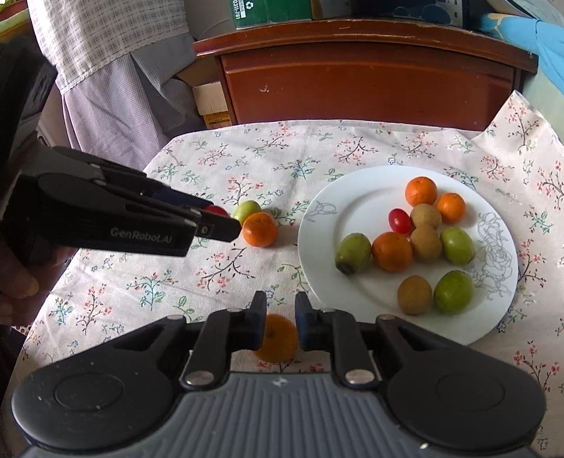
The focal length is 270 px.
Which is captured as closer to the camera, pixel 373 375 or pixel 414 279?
pixel 373 375

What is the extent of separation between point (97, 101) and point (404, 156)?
613mm

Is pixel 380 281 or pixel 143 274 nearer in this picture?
pixel 380 281

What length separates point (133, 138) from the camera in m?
0.533

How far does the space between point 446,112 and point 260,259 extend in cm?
32.3

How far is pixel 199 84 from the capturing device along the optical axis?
54.5 centimetres

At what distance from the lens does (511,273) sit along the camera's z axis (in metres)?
0.165

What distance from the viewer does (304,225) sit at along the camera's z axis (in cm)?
23.8

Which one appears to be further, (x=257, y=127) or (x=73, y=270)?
(x=257, y=127)

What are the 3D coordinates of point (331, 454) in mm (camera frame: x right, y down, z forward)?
(9, 39, 35)

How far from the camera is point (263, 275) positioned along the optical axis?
22.8 centimetres

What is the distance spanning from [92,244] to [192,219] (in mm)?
66

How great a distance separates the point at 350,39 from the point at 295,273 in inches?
11.05

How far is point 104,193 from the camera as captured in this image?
113mm

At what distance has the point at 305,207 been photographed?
0.277 m

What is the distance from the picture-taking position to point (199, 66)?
58.2 centimetres

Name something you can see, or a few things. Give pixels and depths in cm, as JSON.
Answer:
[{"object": "orange", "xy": [276, 338], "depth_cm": 13.4}]

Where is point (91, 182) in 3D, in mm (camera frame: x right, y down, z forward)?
(-107, -27, 125)
